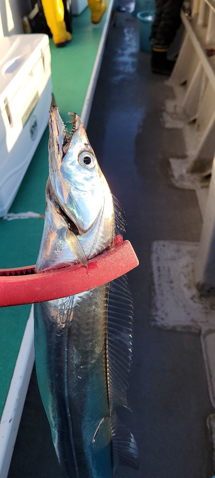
Quick one: depth of the blue bucket?
=> Estimated at 2.330 m.
closer to camera: the point at column 43, row 335 or the point at column 196, row 344?
=> Should be the point at column 43, row 335.
Camera-to-point at column 165, row 158 range?
=> It's 1.533 m away.
Please tell me the depth of the point at column 69, row 134 as seen from the camera.
=> Roughly 0.419 m.
How distant is the blue bucket at column 146, row 28 from the point at column 196, row 344?
=> That's roughly 2.148 m.
Please determine how far apart the point at column 69, row 134 and the point at column 165, row 158 are.
=> Approximately 1.171 m.
